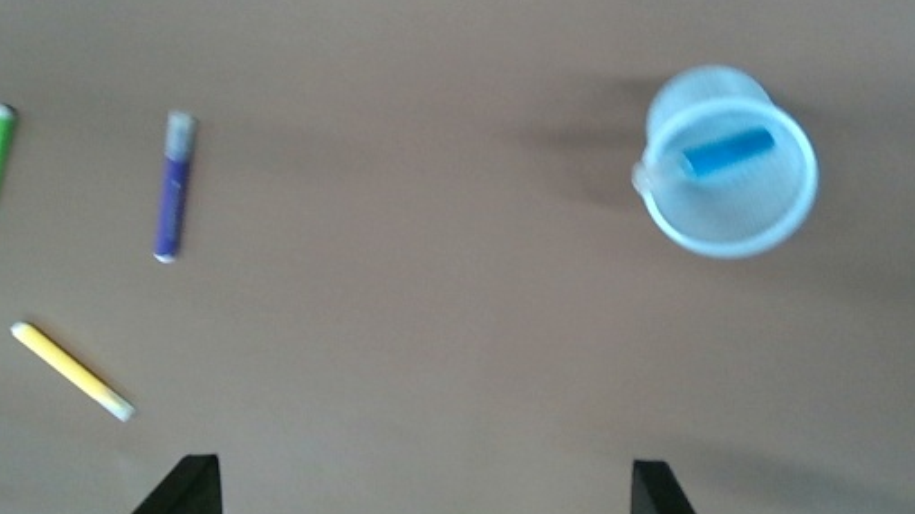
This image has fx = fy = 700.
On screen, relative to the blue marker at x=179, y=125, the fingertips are lower.
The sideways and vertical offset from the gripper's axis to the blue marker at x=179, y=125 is 0.215 m to the left and 0.091 m up.
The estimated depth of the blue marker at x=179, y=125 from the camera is 0.533 m.
